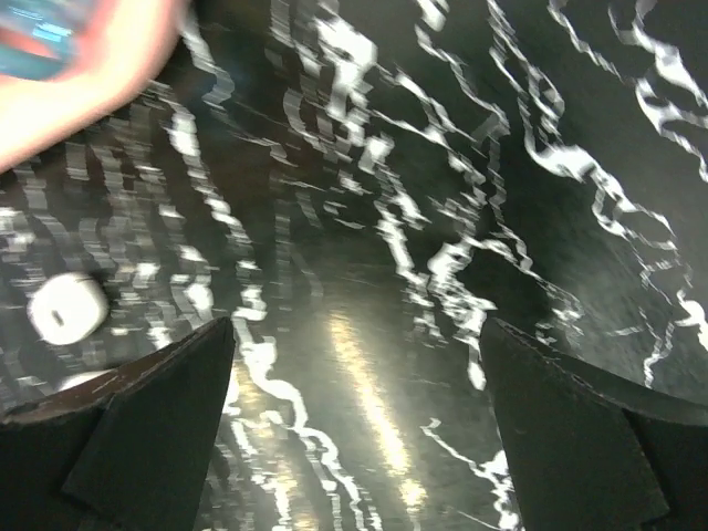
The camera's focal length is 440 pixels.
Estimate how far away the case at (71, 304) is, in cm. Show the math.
Real size ≈ 5.8 cm
Edges: (36, 329), (101, 285)
Size in the image = sqrt((101 - 36)^2 + (329 - 285)^2) = 78 px
Distance = focal length * real size / size in the image = 440 * 5.8 / 78 = 32.7 cm
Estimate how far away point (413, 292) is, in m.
0.257
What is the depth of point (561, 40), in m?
0.221
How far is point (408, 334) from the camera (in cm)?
26.1
